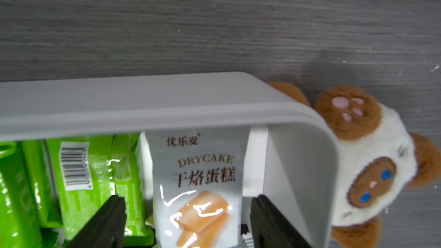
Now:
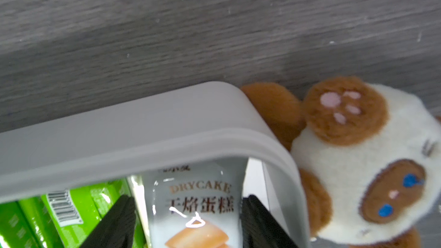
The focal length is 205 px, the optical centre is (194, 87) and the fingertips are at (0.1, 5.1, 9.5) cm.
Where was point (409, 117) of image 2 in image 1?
[392, 126]
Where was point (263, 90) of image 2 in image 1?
[286, 88]
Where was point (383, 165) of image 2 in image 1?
[370, 160]
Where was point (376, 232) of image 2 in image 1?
[355, 215]
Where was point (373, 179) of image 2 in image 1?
[362, 170]
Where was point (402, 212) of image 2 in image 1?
[375, 200]
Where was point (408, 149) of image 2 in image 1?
[389, 149]
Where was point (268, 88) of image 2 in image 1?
[289, 87]
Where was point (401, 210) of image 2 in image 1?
[375, 198]
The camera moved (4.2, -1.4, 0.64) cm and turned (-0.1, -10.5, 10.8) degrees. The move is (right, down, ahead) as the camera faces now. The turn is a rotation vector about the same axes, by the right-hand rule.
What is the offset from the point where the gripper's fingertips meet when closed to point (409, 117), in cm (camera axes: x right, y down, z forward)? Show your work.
Match in image 1: (392, 126)
Lens distortion: small
With the camera's turn undone = (392, 126) rotated by (0.1, 10.5, -10.8) degrees = (487, 84)
Disparity in x = 487 - 409 = 78 px
Pixels from centre = 487 - 194 = 293 px
Depth = (focal length * move right - pixels from centre * move ahead) / disparity = (205 * 4.2 - 293 * 0.64) / 78 = (861 - 187.52) / 78 = 673.48 / 78 = 8.6 cm
Right of the camera = (x - centre x) * depth / focal length = (409 - 194) * 8.6 / 205 = 9.0 cm
Down from the camera = (y - centre y) * depth / focal length = (117 - 87) * 8.6 / 205 = 1.3 cm
From the fingertips = (right, down, depth) - fingertips = (9.0, 1.3, 8.6) - (0.1, 5.1, 9.5) = (8.9, -3.8, -0.9) cm
Between the fingers? no
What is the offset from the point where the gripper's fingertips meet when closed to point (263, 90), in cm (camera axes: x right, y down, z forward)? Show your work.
Match in image 1: (286, 88)
Lens distortion: small
With the camera's turn undone = (286, 88) rotated by (0.1, 10.5, -10.8) degrees = (334, 65)
Disparity in x = 334 - 263 = 71 px
Pixels from centre = 334 - 194 = 140 px
Depth = (focal length * move right - pixels from centre * move ahead) / disparity = (205 * 4.2 - 140 * 0.64) / 71 = (861 - 89.6) / 71 = 771.4 / 71 = 10.9 cm
Right of the camera = (x - centre x) * depth / focal length = (263 - 194) * 10.9 / 205 = 3.7 cm
Down from the camera = (y - centre y) * depth / focal length = (90 - 87) * 10.9 / 205 = 0.2 cm
From the fingertips = (right, down, depth) - fingertips = (3.7, 0.2, 10.9) - (0.1, 5.1, 9.5) = (3.6, -4.9, 1.4) cm
Between the fingers? no
